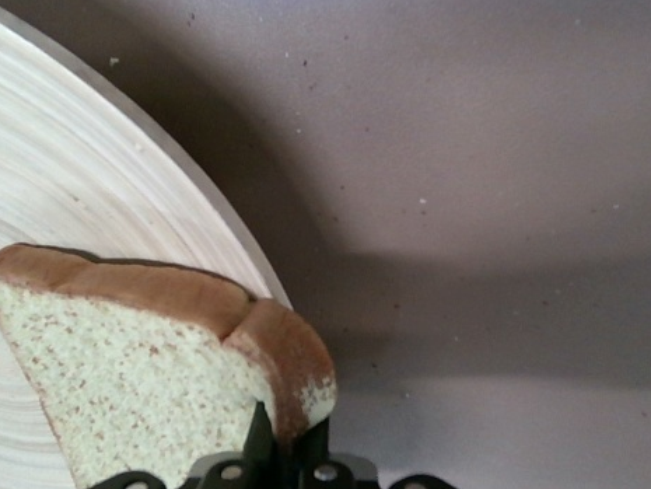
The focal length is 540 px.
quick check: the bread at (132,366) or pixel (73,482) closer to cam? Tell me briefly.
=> The closer one is the bread at (132,366).
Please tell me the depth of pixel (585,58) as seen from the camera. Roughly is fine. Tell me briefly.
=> The camera is 126mm from pixel (585,58).
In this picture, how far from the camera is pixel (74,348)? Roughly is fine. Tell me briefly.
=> Its depth is about 161mm.
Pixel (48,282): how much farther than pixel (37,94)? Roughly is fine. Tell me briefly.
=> Estimated 23mm.
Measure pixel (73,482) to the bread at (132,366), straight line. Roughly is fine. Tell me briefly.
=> Somewhere around 96mm.
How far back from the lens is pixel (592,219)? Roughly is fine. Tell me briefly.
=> It's roughly 145mm from the lens.
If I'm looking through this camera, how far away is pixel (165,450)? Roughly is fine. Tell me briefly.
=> Close to 165mm.
